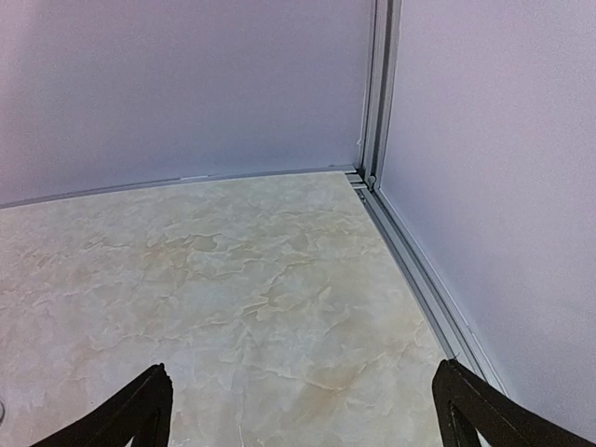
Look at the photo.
What's the distance to the point at (121, 165) from the camera position in millimeters? Reply in plain English.
Looks like 426 mm.
Check whether the distance from the camera to the point at (178, 203) exceeds 500 mm. Return a boolean.
False
how far the point at (121, 165) from the point at (460, 371)
Measure in millimeters. Reply in plain English.
That's roughly 488 mm.
Which sits closer to the camera, the point at (516, 98) or the point at (460, 371), in this frame? Reply in plain English.
That would be the point at (460, 371).
I'm wondering how far the point at (236, 205) is from the point at (178, 203). Measure in millimeters. Reply in plain English.
76 mm or so.
Is it more than 460 mm from the camera to the point at (396, 392)? Return a boolean.
False
What distance is the point at (327, 113) from the camera at in millimeters? Reply in plain English.
It's roughly 443 mm from the lens.
How far does the camera sit from the point at (236, 205) in millimeters? Reply in plain English.
It's roughly 375 mm from the lens.
